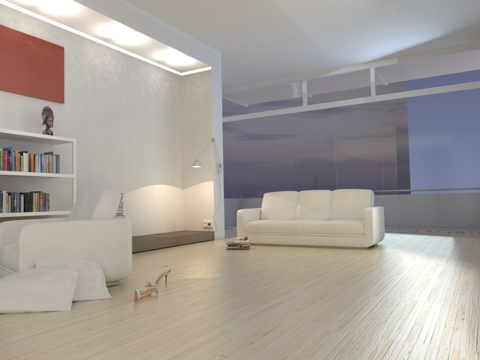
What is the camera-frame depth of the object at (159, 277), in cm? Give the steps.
Edge pixels: (167, 265), (149, 286)
Actual size parallel to the image plane ≈ 24.3 cm
Size in the image = √((167 - 149)² + (286 - 265)²) = 28 px
Focal length ≈ 420 px
Depth = focal length × actual size / size in the image = 420 × 24.3 / 28 = 364.5 cm
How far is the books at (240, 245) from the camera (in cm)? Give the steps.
Edge pixels: (227, 246), (250, 244)
Actual size parallel to the image plane ≈ 34.2 cm
Size in the image = √((250 - 227)² + (246 - 244)²) = 23 px
Depth = focal length × actual size / size in the image = 420 × 34.2 / 23 = 624.5 cm
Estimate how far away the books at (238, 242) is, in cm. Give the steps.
Edge pixels: (226, 243), (249, 242)
Actual size parallel to the image plane ≈ 33.9 cm
Size in the image = √((249 - 226)² + (243 - 242)²) = 23 px
Depth = focal length × actual size / size in the image = 420 × 33.9 / 23 = 619.0 cm
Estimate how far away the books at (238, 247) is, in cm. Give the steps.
Edge pixels: (226, 247), (249, 247)
Actual size parallel to the image plane ≈ 34.3 cm
Size in the image = 249 - 226 = 23 px
Depth = focal length × actual size / size in the image = 420 × 34.3 / 23 = 626.3 cm
